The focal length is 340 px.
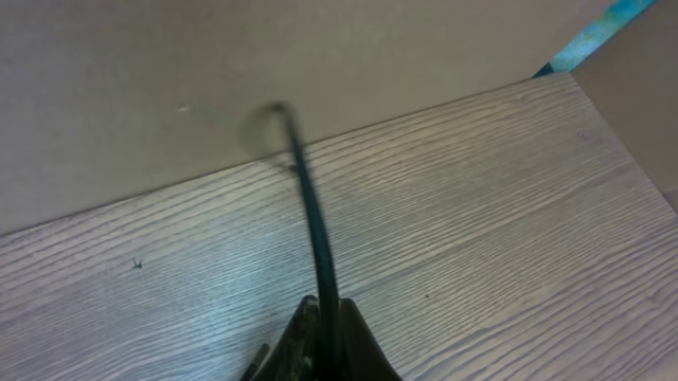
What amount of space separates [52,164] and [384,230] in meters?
0.299

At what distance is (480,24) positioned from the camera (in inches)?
12.83

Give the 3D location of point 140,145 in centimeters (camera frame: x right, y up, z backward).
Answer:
(-16.1, 3.6, -28.1)

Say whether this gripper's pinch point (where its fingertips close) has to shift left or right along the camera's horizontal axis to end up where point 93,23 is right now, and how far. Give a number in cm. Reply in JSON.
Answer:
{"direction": "left", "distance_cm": 12.7}

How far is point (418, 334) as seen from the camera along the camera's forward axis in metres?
0.338

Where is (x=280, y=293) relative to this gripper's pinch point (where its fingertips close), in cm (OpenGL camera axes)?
(-5.4, -6.6, -23.7)

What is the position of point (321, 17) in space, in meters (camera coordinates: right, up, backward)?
(-0.010, 0.120, -0.238)

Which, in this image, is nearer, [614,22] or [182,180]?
[182,180]

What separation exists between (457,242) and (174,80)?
1.041 ft

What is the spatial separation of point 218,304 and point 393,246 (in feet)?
0.604

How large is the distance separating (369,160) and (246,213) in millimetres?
152

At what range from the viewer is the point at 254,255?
341mm

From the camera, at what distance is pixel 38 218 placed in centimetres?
31.3

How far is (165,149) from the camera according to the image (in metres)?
0.299

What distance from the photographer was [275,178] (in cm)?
37.6

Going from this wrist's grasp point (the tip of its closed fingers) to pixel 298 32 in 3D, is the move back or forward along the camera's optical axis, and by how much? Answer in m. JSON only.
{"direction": "forward", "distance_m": 0.147}

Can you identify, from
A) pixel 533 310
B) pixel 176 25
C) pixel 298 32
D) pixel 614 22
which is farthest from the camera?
pixel 614 22

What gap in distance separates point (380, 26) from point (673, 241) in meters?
0.467

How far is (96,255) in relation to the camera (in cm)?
31.8

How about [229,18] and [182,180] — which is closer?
[229,18]

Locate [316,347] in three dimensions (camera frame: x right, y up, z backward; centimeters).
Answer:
(-0.4, -3.1, -6.8)

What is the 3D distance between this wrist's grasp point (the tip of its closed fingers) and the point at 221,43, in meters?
0.199

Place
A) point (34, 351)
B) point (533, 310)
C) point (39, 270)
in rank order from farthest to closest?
point (533, 310)
point (39, 270)
point (34, 351)

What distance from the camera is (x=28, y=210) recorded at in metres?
0.296

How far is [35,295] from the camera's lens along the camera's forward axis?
0.978 ft

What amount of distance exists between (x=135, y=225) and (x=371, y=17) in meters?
0.287

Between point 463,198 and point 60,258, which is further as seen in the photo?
point 463,198
